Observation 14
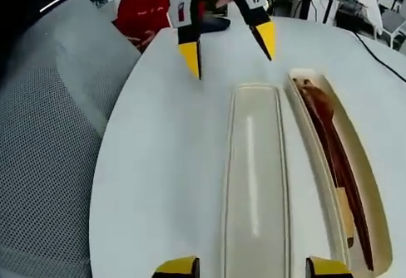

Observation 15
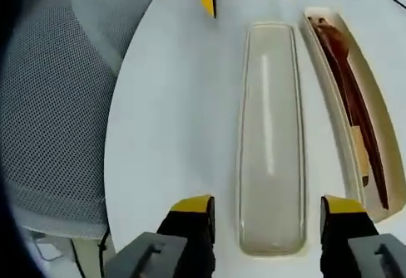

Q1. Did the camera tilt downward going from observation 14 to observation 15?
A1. yes

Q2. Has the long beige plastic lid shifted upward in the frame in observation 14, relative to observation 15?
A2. no

